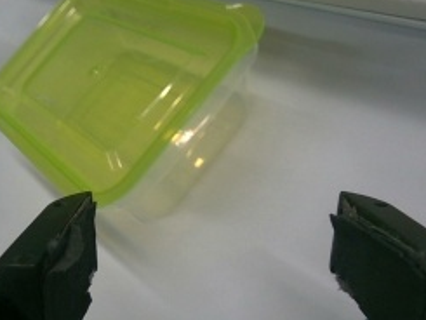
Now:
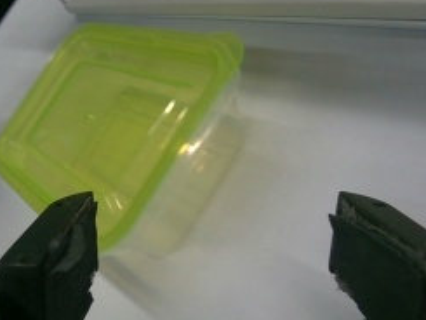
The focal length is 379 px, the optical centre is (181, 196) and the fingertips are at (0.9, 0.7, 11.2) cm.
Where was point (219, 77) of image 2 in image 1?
[236, 50]
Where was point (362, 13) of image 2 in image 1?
[377, 7]
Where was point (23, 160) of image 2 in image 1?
[15, 109]
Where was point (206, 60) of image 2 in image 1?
[224, 30]
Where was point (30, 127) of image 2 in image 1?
[27, 76]
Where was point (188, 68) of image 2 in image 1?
[206, 35]
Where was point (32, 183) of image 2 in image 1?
[24, 131]
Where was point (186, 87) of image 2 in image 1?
[200, 56]
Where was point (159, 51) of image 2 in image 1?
[176, 13]
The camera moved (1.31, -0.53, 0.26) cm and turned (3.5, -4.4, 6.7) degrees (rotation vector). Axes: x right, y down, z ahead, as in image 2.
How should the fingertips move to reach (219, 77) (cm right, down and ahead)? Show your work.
Same point in image 1: (236, 50)
Lens distortion: small
Without the rotation = (236, 50) rotated by (-3.5, 4.4, -6.7) degrees = (248, 67)
Disparity in x = 248 − 219 = 29 px
Pixels from centre = 248 − 181 = 67 px
Depth = (focal length × move right − pixels from centre × move ahead) ÷ disparity = (379 × 1.31 − 67 × 0.26) ÷ 29 = (496.49 − 17.42) ÷ 29 = 479.07 ÷ 29 = 16.5 cm
Right of the camera = (x − centre x) × depth ÷ focal length = (219 − 181) × 16.5 ÷ 379 = 1.7 cm
Down from the camera = (y − centre y) × depth ÷ focal length = (77 − 196) × 16.5 ÷ 379 = -5.2 cm
Offset = (right, down, depth) − fingertips = (1.7, -5.2, 16.5) − (0.9, 0.7, 11.2) = (0.8, -5.9, 5.3) cm
Between the fingers? no
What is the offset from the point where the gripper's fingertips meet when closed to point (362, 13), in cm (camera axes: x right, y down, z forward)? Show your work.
Same point in image 1: (377, 7)
Lens distortion: small
Without the rotation = (377, 7) rotated by (-3.5, 4.4, -6.7) degrees = (386, 5)
Disparity in x = 386 − 362 = 24 px
Pixels from centre = 386 − 181 = 205 px
Depth = (focal length × move right − pixels from centre × move ahead) ÷ disparity = (379 × 1.31 − 205 × 0.26) ÷ 24 = (496.49 − 53.3) ÷ 24 = 443.19 ÷ 24 = 18.5 cm
Right of the camera = (x − centre x) × depth ÷ focal length = (362 − 181) × 18.5 ÷ 379 = 8.8 cm
Down from the camera = (y − centre y) × depth ÷ focal length = (13 − 196) × 18.5 ÷ 379 = -8.9 cm
Offset = (right, down, depth) − fingertips = (8.8, -8.9, 18.5) − (0.9, 0.7, 11.2) = (7.9, -9.6, 7.3) cm
Between the fingers? no
